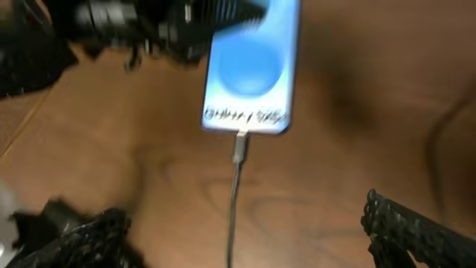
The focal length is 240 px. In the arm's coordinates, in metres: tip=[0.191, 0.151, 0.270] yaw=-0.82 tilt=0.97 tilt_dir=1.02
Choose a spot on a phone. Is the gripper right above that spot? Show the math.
Phone: at (251, 60)
Going straight down, the gripper lands at: (311, 250)
Gap right in the image ≈ -0.007 m
Gap up in the image ≈ 0.138 m
Image right, in the arm's axes = (cos(yaw), sin(yaw)) = (cos(-0.82), sin(-0.82)) = (0.682, -0.731)
Image up, in the arm's axes = (-sin(yaw), cos(yaw)) = (0.731, 0.682)
Move = gap right · image right + gap up · image up = -0.007 · (0.682, -0.731) + 0.138 · (0.731, 0.682) = (0.096, 0.099) m
Goal = tip + move = (0.191, 0.151) + (0.096, 0.099) = (0.287, 0.250) m
Length of the move = √(0.096² + 0.099²) = 0.138 m
Lined up (within 0.02 m)? 0.138 ≥ 0.02, so no
